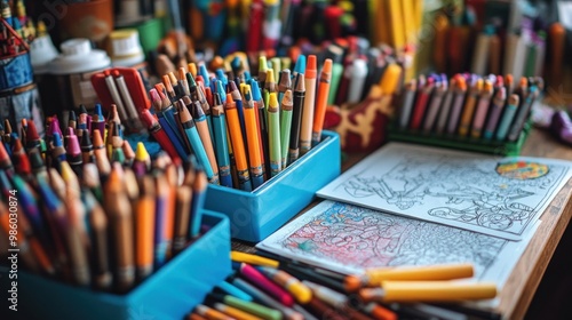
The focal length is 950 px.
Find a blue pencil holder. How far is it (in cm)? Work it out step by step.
Position in the image: (278, 192)
Edge pixels: (230, 222), (340, 154)
Size in pixels = √((340 - 230)² + (222 - 154)²) = 129 px
Actual size ≈ 12.3 cm
Distance from the camera = focal length · actual size / size in pixels = 950 · 12.3 / 129 = 90.6 cm
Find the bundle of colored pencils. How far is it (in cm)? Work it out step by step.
Position in the image: (241, 119)
Edge pixels: (148, 128), (324, 110)
Size in pixels = √((324 - 148)² + (128 - 110)²) = 177 px
Actual size ≈ 16.8 cm
Distance from the camera = focal length · actual size / size in pixels = 950 · 16.8 / 177 = 90.2 cm
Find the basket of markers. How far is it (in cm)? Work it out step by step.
Position in the image: (467, 112)
Edge pixels: (395, 114), (531, 110)
Size in pixels = √((531 - 395)² + (114 - 110)²) = 136 px
Actual size ≈ 15.3 cm
Distance from the camera = focal length · actual size / size in pixels = 950 · 15.3 / 136 = 106.9 cm
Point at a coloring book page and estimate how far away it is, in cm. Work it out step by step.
Position in the image: (389, 244)
Edge pixels: (259, 244), (519, 253)
Size in pixels = √((519 - 259)² + (253 - 244)²) = 260 px
Actual size ≈ 24.0 cm
Distance from the camera = focal length · actual size / size in pixels = 950 · 24.0 / 260 = 87.7 cm
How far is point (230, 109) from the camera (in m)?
0.881
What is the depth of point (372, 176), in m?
1.017
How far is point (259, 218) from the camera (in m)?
0.883
